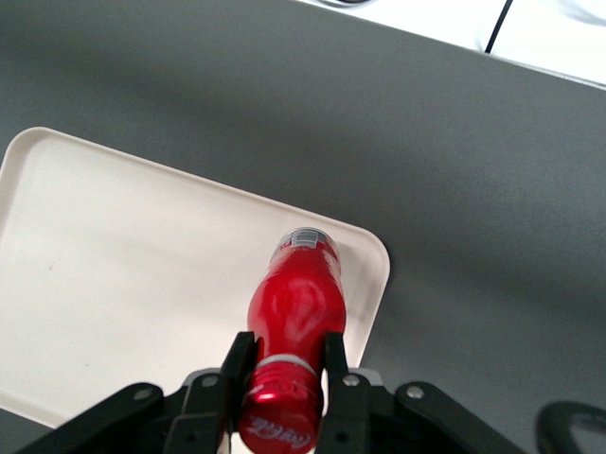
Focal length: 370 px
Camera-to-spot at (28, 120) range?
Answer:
Approximately 362 mm.
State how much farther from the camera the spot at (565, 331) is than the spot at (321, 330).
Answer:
168 mm.
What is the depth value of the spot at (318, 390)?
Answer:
124 mm.
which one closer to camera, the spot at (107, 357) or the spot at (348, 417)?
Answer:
The spot at (348, 417) is nearer.
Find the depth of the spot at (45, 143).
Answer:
About 360 mm from the camera.
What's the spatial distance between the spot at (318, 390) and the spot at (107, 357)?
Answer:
The distance is about 307 mm.
